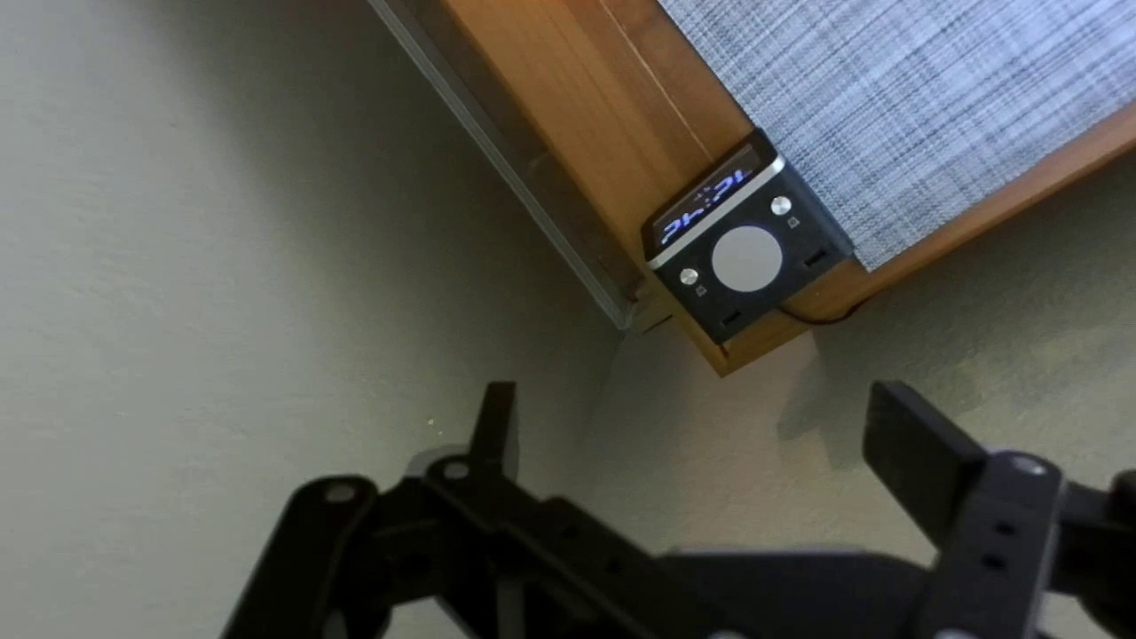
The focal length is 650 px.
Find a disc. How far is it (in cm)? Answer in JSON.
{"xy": [745, 259], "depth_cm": 37.6}
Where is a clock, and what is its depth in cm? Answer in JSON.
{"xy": [736, 305], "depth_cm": 39.0}
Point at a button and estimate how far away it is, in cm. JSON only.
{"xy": [690, 276], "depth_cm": 38.8}
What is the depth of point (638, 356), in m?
0.838
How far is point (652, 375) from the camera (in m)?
0.768
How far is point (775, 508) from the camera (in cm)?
46.2
